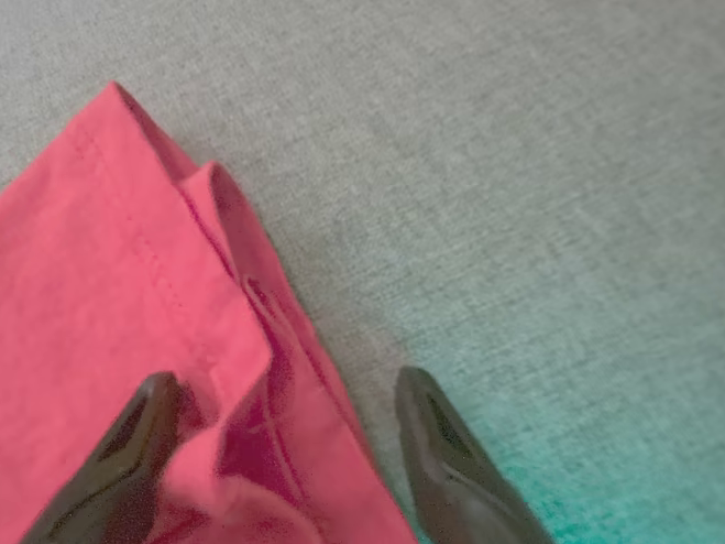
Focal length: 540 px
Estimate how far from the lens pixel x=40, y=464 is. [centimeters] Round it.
Close to 9cm.
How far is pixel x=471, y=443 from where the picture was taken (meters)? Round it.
I'd say 0.09m.
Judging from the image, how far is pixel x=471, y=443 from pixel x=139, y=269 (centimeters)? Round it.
My estimate is 7cm.
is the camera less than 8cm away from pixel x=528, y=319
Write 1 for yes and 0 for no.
0
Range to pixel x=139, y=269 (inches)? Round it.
The camera is 4in from pixel x=139, y=269.
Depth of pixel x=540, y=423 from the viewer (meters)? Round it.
Close to 0.10m.
